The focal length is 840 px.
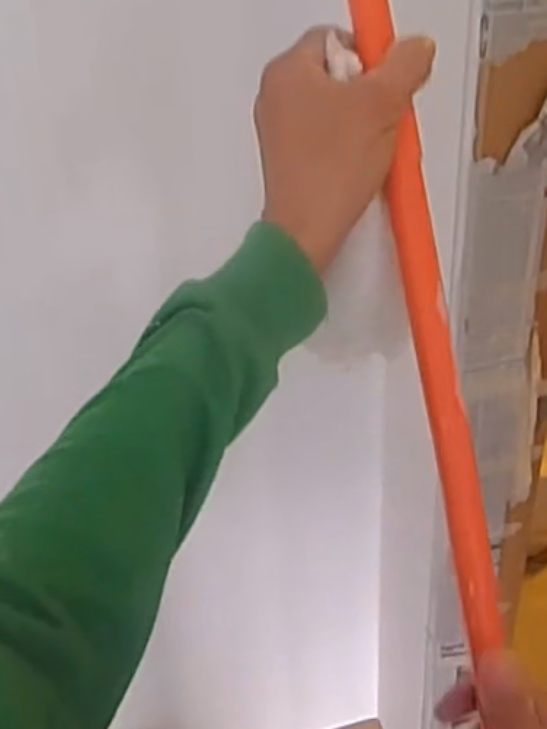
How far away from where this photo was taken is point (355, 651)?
1596mm

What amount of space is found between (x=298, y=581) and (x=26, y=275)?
75.3cm

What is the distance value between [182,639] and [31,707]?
129.3cm

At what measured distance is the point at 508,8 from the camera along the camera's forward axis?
0.77 m

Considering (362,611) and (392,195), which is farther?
(362,611)

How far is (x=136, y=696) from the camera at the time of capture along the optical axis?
1.58m

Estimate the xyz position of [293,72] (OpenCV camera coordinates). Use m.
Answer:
(0.009, -0.143, 0.426)

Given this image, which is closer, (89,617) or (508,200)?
(89,617)

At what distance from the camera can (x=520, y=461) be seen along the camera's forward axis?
105.3 centimetres

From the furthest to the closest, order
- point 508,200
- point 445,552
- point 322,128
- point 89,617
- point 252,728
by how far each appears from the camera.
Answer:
point 252,728
point 445,552
point 508,200
point 322,128
point 89,617

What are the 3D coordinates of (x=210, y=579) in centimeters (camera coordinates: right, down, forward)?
(-11.6, 39.5, 152.4)

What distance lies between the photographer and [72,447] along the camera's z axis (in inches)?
15.71

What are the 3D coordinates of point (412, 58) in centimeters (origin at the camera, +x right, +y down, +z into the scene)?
(7.0, -15.4, 44.1)

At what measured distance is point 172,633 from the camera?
1.55 m

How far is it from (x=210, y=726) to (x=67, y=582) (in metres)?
1.44

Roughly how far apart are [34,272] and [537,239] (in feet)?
3.17

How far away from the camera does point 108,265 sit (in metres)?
1.58

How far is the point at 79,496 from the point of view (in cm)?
38.7

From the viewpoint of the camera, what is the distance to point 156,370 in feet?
1.35

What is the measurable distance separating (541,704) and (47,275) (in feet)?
4.37

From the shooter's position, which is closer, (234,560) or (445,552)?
(445,552)

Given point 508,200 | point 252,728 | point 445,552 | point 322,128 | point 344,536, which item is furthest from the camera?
point 252,728
